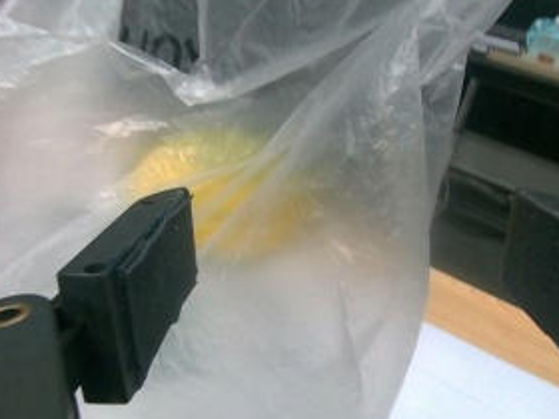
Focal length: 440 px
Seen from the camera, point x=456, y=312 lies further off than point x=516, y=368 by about 6.8 centimeters.
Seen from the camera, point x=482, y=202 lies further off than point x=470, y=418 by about 152.6 centimeters.
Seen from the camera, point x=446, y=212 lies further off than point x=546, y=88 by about 89.1 centimeters.
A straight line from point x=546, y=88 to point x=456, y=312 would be 67.5 centimeters long.
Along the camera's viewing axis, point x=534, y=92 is 85.2 centimeters out.
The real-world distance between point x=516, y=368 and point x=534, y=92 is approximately 72.6 centimeters.
